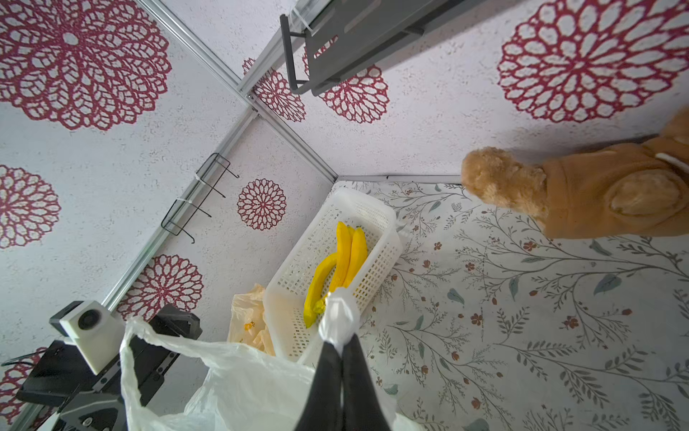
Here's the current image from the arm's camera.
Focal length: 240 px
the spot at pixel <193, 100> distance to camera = 70.3 cm
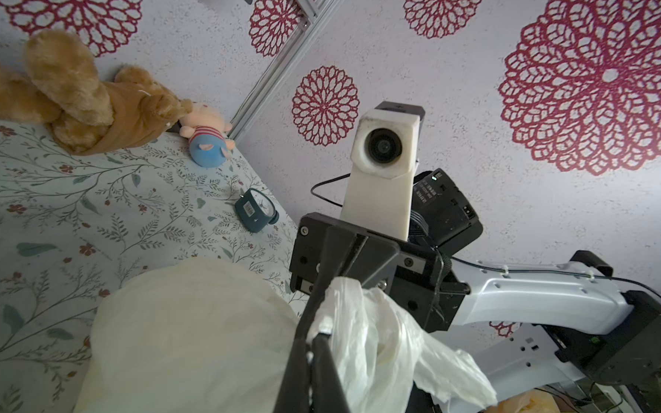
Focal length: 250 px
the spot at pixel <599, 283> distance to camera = 30.6 cm
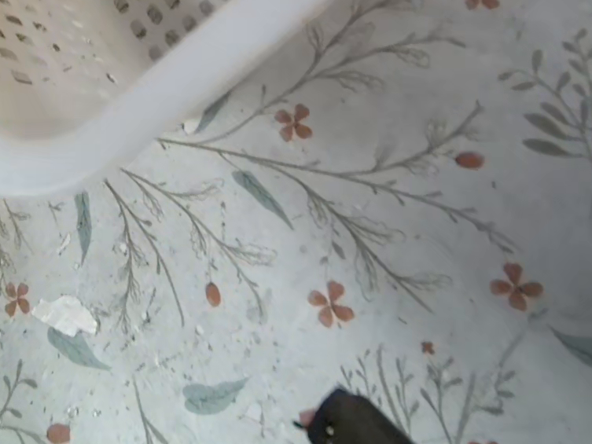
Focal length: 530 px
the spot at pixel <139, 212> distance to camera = 21.7 cm
